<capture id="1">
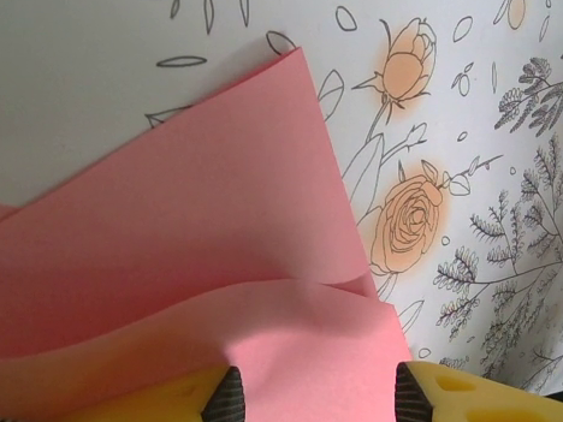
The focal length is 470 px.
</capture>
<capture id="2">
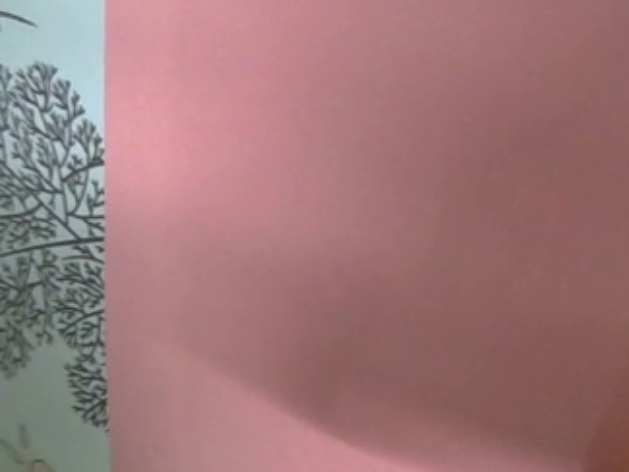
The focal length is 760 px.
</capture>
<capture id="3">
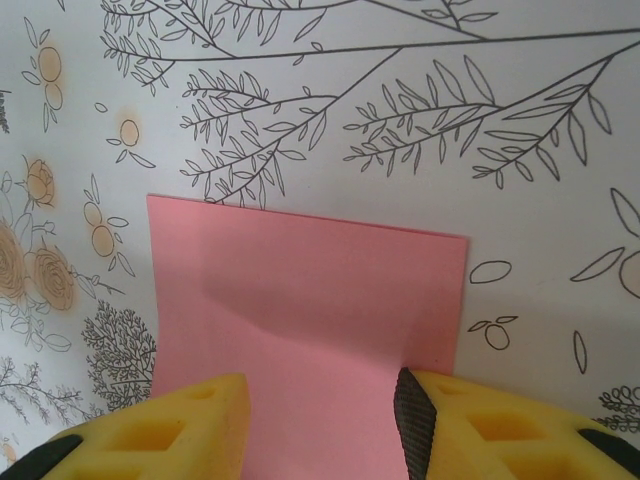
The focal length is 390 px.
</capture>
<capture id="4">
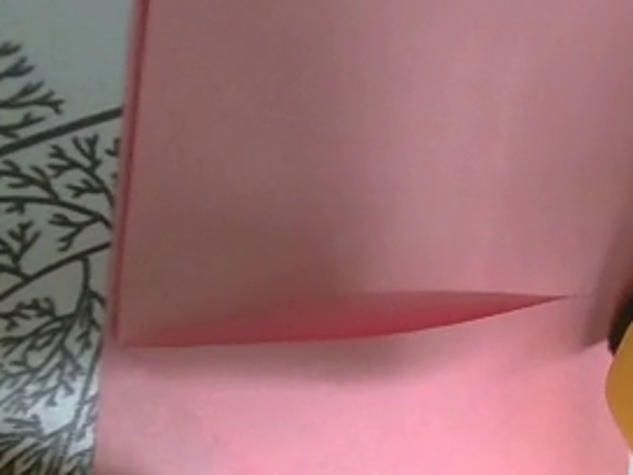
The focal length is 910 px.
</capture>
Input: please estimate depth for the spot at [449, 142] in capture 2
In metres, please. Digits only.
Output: 0.086
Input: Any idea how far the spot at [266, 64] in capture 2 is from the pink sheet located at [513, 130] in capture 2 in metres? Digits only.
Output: 0.034
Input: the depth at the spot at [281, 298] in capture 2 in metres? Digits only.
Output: 0.106
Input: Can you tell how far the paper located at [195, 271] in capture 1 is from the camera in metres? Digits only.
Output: 0.081
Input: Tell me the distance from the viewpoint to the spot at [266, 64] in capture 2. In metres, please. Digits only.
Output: 0.098
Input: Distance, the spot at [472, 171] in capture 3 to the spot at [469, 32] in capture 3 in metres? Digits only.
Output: 0.025
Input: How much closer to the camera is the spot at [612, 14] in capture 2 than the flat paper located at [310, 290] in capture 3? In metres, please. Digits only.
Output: 0.027
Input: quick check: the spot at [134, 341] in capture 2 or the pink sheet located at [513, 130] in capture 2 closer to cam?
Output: pink sheet located at [513, 130] in capture 2
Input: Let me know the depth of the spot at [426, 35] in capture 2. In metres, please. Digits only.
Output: 0.084
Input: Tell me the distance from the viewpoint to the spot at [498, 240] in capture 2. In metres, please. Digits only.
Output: 0.086
